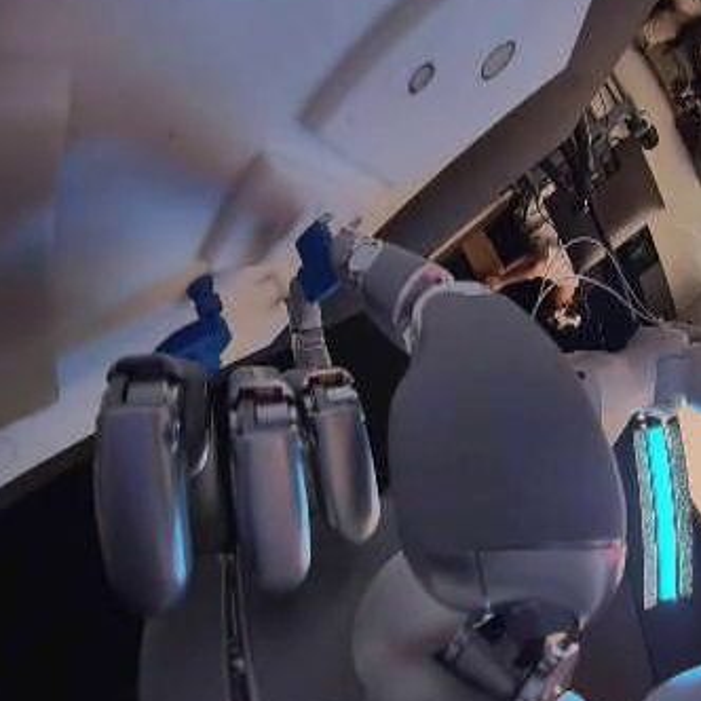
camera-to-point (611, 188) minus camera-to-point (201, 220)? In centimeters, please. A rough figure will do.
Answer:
78 centimetres
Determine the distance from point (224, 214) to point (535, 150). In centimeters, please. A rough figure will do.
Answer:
46 centimetres
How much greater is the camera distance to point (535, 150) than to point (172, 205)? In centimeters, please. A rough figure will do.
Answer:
26 centimetres
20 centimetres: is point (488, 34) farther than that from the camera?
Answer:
no
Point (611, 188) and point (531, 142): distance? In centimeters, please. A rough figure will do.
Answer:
119 centimetres
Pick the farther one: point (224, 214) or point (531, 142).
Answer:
point (531, 142)
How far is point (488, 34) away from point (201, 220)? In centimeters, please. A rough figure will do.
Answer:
13 centimetres
